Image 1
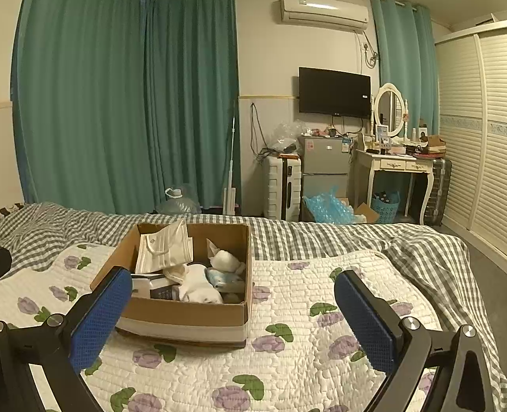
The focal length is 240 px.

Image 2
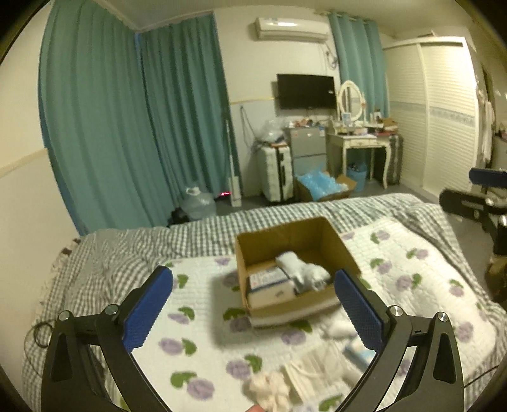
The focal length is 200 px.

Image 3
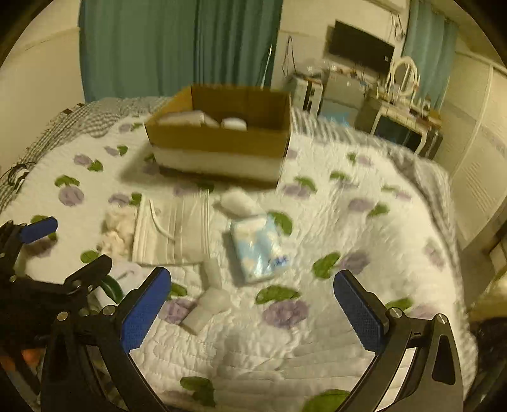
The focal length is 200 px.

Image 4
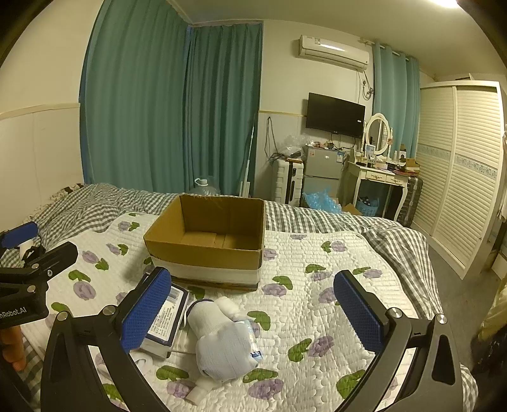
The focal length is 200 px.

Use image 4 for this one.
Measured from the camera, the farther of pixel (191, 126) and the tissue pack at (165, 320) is pixel (191, 126).
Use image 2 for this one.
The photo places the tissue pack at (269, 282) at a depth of 0.32 m.
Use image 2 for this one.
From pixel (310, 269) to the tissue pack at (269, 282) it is 0.11 m.
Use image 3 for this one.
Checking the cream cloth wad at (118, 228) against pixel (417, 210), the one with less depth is the cream cloth wad at (118, 228).
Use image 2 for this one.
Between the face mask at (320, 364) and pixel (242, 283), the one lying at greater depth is pixel (242, 283).
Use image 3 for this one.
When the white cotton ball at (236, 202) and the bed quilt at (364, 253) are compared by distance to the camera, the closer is the bed quilt.
